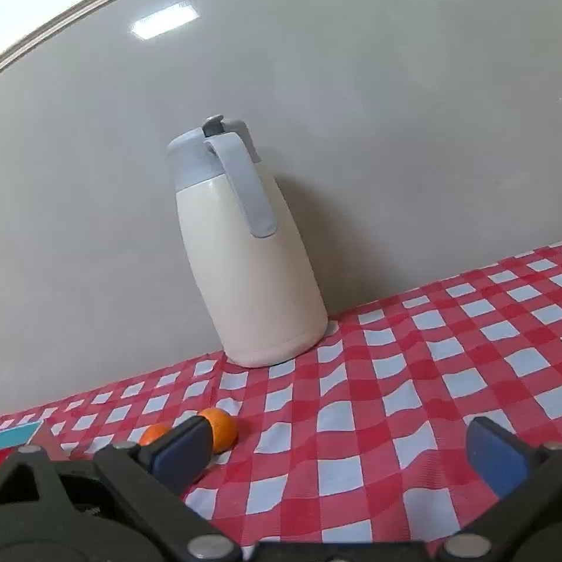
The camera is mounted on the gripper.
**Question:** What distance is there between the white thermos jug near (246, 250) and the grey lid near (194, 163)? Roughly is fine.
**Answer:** 105 millimetres.

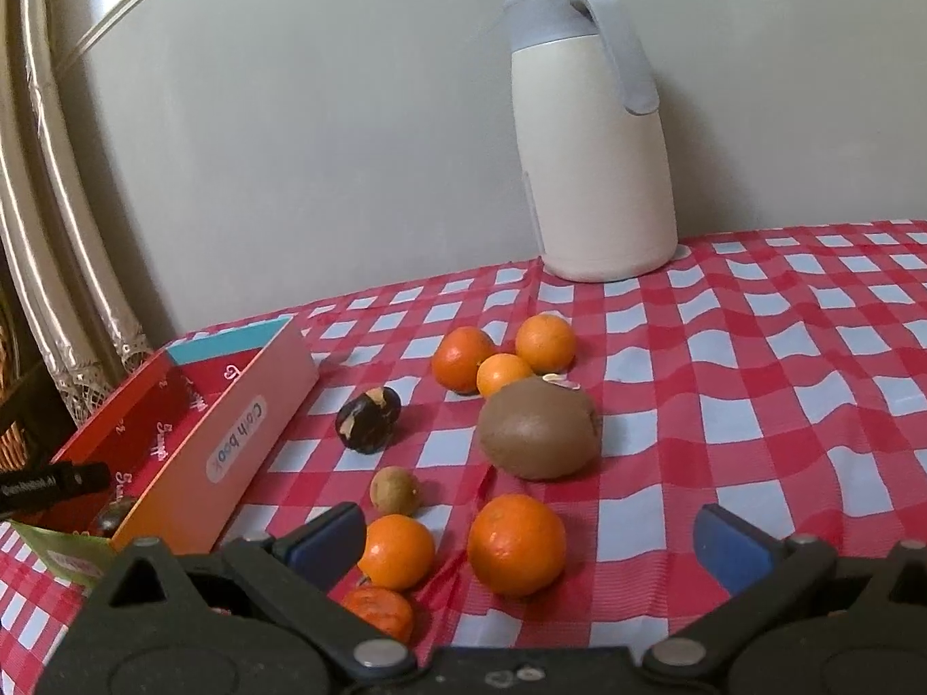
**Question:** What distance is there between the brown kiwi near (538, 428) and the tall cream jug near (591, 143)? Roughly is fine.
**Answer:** 254 millimetres.

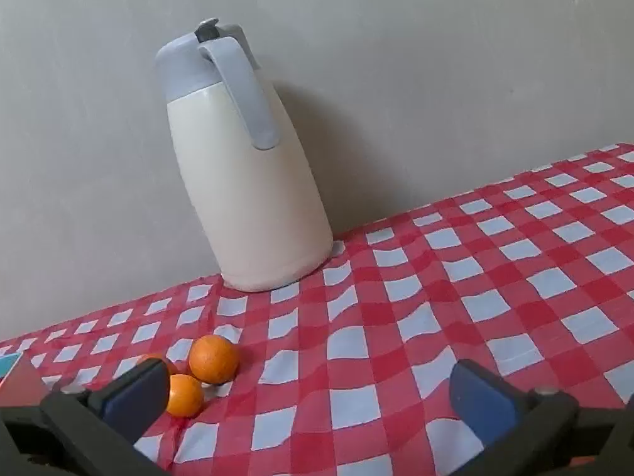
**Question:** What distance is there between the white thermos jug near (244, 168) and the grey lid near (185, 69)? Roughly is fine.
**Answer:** 111 millimetres.

